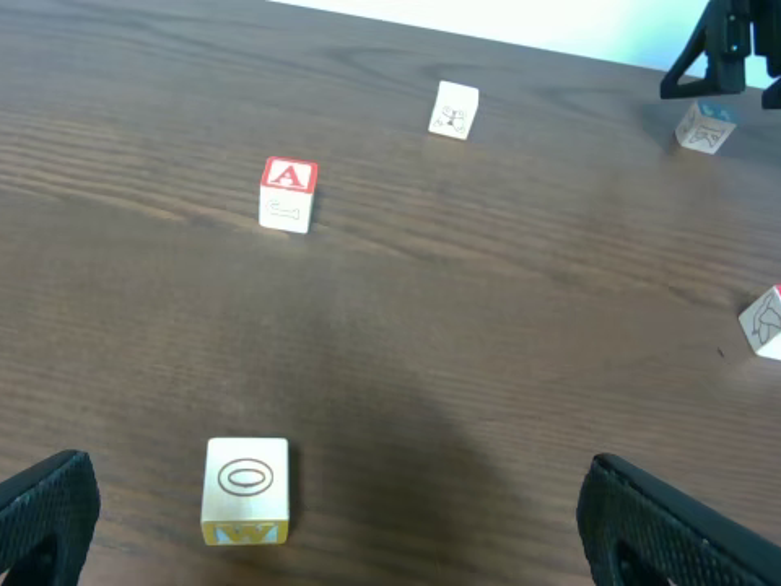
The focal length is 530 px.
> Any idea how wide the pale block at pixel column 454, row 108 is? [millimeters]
30 mm
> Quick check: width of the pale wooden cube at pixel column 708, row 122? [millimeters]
38 mm
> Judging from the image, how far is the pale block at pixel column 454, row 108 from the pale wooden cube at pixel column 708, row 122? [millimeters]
223 mm
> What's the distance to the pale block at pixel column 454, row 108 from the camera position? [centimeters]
39.4 cm
